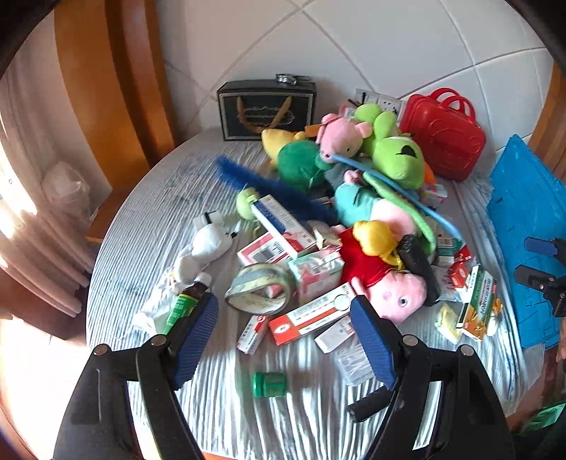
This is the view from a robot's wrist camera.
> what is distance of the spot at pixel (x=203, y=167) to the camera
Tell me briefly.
Around 552 millimeters.
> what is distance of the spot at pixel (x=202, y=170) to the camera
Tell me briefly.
Around 543 millimeters.
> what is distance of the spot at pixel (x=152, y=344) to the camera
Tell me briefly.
Around 65 millimeters.
